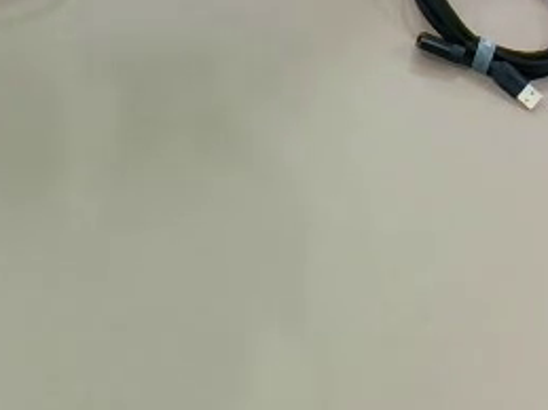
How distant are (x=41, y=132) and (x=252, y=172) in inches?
5.11

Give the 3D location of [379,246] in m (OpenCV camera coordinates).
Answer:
(0.060, 0.023, 0.431)

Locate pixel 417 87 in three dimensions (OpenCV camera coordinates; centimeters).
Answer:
(9.3, -7.5, 48.4)

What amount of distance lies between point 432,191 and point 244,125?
0.119 m

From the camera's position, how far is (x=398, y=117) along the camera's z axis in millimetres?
472

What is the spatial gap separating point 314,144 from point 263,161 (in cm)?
3.3

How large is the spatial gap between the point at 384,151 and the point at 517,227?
0.302ft

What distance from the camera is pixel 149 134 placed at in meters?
0.452

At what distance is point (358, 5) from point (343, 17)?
0.054 feet

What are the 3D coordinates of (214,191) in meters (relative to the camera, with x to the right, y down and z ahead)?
(-0.034, -0.008, 0.438)

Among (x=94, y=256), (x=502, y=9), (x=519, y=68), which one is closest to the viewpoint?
(x=94, y=256)

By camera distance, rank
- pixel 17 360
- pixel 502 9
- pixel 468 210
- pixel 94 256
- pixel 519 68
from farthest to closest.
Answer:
1. pixel 502 9
2. pixel 519 68
3. pixel 468 210
4. pixel 94 256
5. pixel 17 360

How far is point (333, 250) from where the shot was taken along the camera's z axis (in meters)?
0.427

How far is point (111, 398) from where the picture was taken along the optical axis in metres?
0.379

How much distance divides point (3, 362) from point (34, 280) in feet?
0.163

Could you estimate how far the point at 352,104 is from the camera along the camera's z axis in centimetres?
47.3

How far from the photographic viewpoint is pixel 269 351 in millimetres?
398

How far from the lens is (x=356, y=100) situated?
1.557 ft

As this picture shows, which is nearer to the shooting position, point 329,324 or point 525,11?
point 329,324

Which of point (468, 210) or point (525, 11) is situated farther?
point (525, 11)

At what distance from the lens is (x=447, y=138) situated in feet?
1.536

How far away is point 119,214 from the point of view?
0.426m

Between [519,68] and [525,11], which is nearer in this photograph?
[519,68]
